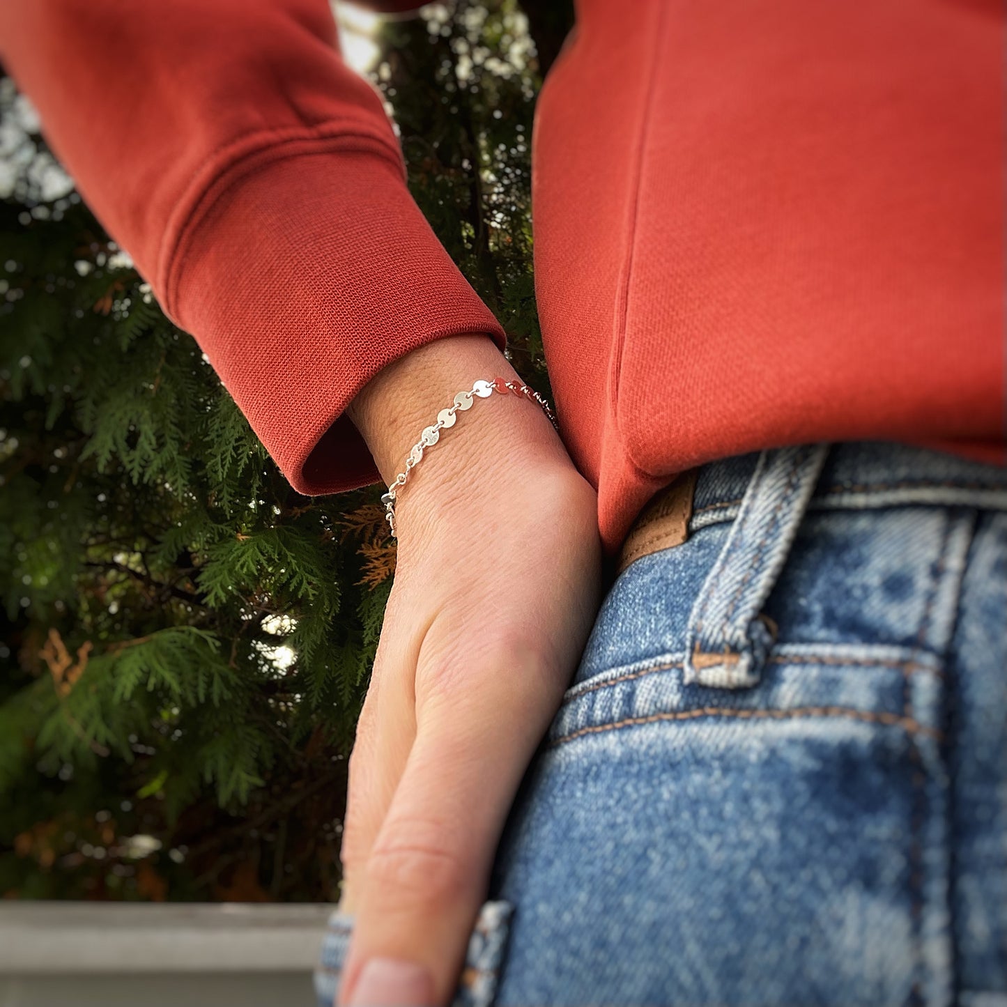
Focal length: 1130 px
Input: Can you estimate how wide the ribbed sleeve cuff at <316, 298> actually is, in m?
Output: About 0.091 m
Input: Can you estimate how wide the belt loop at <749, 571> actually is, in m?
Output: About 0.013 m
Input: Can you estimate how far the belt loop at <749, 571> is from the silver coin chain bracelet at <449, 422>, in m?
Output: About 0.112 m
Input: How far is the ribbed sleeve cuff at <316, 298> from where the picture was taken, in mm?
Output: About 318 mm
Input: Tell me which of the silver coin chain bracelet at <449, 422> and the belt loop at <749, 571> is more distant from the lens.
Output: The silver coin chain bracelet
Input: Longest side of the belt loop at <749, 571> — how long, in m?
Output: About 0.055 m
